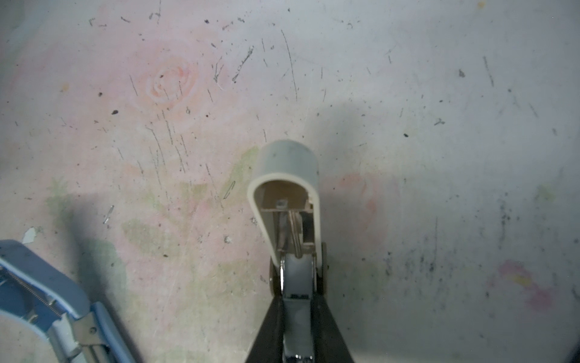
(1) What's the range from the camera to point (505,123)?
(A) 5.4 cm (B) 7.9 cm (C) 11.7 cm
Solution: (C)
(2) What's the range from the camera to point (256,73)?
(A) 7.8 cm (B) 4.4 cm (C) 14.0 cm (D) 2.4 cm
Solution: (C)
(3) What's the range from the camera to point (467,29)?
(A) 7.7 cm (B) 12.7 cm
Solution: (B)
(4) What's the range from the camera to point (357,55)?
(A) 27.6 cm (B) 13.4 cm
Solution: (B)
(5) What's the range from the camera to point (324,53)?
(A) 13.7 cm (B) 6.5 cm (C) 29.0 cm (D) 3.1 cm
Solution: (A)
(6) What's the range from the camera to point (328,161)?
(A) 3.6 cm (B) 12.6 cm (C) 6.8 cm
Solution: (B)
